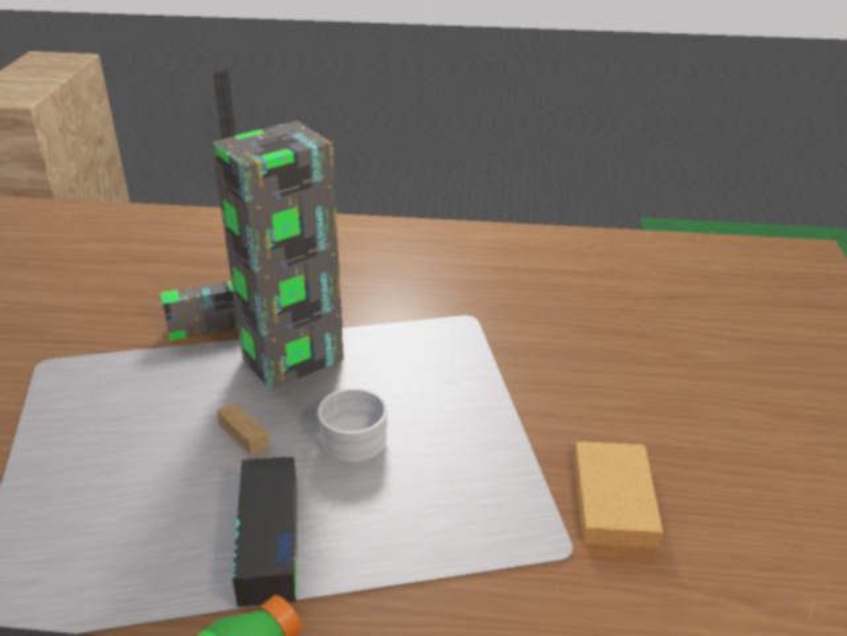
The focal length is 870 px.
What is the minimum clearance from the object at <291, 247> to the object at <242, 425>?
4.4 centimetres
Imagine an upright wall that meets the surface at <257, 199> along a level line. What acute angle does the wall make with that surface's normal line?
90°
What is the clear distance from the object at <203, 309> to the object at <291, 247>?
5.0 centimetres
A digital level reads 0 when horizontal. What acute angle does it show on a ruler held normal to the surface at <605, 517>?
90°
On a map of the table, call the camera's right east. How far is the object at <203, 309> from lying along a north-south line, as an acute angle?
70°
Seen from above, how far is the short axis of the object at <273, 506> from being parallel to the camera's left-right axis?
7°
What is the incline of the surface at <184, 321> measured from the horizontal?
90°
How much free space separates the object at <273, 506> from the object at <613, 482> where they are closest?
22.3 centimetres
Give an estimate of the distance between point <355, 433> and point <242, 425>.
10.6 centimetres
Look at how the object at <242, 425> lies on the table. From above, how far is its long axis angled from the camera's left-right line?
48°
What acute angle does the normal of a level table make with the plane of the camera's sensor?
35°
